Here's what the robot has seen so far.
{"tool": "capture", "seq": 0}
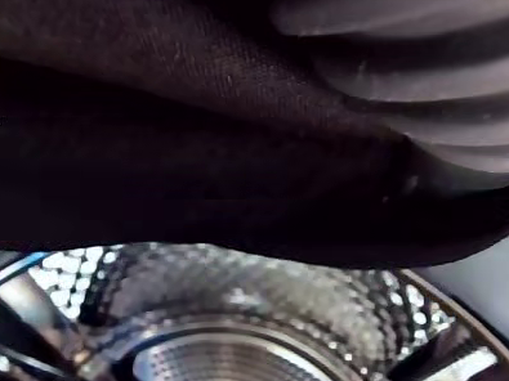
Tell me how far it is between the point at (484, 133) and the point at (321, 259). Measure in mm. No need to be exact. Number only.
40
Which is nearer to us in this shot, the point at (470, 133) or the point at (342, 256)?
point at (470, 133)
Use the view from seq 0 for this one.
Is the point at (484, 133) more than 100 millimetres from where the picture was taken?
No.
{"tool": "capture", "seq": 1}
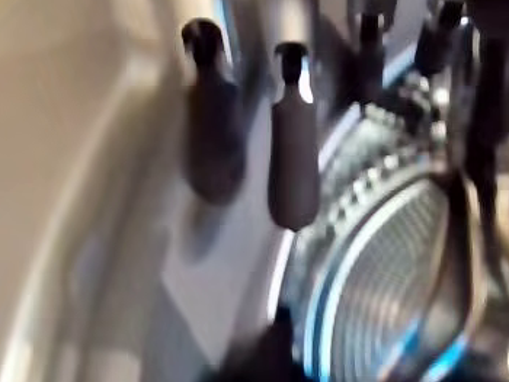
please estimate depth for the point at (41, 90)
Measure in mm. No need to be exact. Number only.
121
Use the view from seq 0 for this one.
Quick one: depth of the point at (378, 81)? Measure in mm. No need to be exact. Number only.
69
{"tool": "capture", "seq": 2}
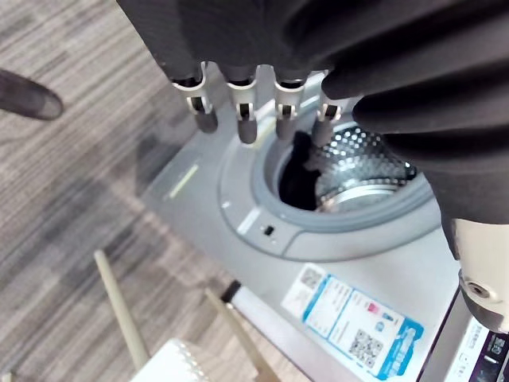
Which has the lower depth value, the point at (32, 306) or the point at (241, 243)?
point at (241, 243)
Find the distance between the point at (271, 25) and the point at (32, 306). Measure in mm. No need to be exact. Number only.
766
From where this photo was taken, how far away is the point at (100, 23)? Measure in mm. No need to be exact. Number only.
497
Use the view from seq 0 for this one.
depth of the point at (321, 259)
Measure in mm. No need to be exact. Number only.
92
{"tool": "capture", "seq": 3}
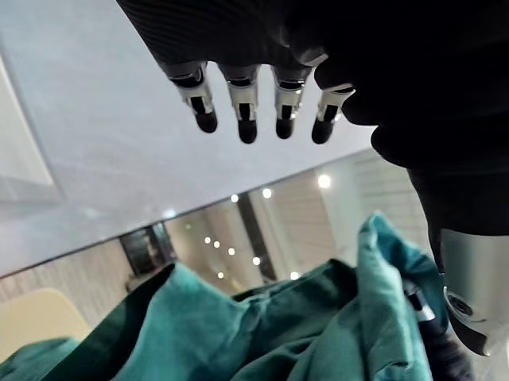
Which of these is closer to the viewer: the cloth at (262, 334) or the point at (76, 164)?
cloth at (262, 334)
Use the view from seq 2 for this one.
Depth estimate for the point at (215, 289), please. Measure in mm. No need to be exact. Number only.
923
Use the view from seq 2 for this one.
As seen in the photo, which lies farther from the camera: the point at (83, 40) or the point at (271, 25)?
point at (83, 40)
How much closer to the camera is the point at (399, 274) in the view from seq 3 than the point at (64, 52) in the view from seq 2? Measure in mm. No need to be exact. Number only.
287
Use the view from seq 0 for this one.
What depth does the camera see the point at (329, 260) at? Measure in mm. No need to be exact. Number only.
91
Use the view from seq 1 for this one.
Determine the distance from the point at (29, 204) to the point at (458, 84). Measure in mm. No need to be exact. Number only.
132
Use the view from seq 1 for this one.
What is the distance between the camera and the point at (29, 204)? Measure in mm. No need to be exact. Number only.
116
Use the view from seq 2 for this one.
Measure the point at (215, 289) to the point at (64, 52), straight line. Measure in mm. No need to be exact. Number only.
811
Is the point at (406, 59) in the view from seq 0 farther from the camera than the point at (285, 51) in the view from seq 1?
No.
